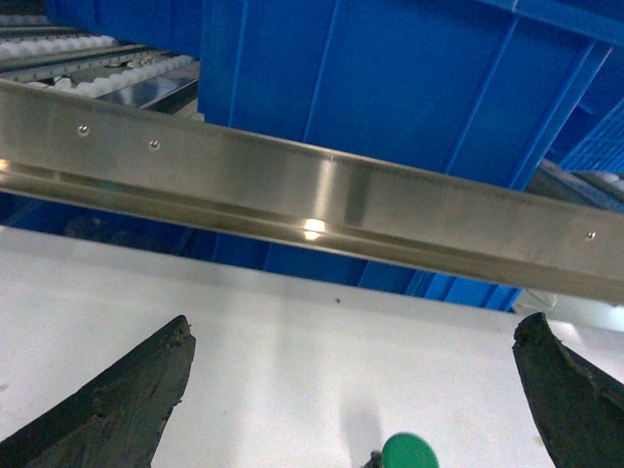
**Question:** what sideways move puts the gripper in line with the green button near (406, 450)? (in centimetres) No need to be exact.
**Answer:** 5 centimetres to the right

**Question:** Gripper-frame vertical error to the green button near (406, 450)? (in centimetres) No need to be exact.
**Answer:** 17 centimetres down

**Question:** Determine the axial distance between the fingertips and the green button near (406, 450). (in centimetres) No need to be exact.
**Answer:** around 7 centimetres

